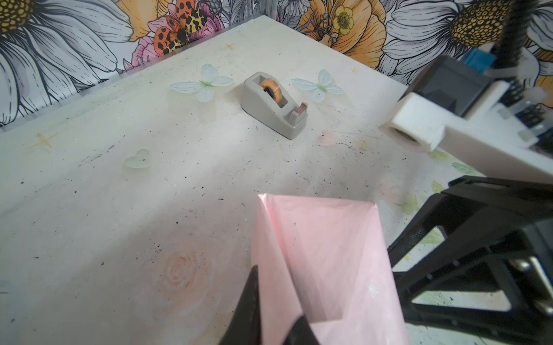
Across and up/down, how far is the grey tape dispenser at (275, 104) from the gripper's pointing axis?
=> 0.014m to the right and 0.030m up
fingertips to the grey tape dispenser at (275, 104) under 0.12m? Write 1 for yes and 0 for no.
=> 0
